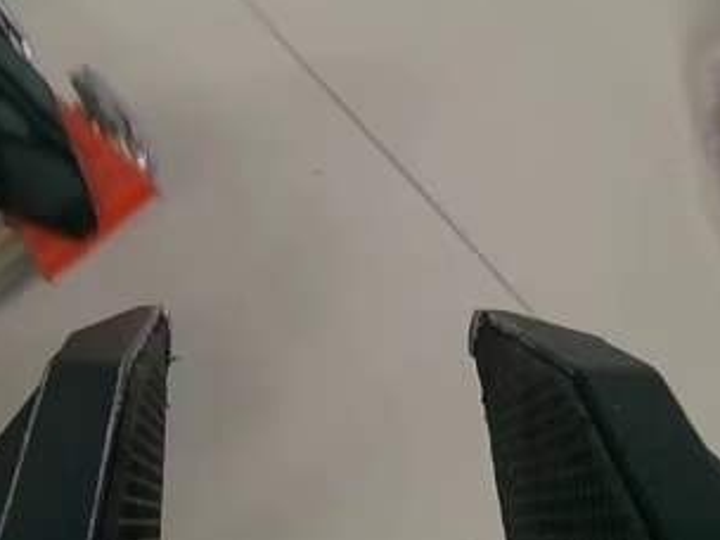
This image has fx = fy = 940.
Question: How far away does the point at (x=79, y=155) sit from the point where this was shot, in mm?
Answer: 171 millimetres

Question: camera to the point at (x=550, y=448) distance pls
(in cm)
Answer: 8.2 centimetres

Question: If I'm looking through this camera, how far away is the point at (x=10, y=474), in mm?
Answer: 64 millimetres

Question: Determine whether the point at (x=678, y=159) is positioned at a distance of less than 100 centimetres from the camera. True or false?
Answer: True

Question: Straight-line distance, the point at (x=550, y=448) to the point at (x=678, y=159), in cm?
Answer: 39.4 centimetres

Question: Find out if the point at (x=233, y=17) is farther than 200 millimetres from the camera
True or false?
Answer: True

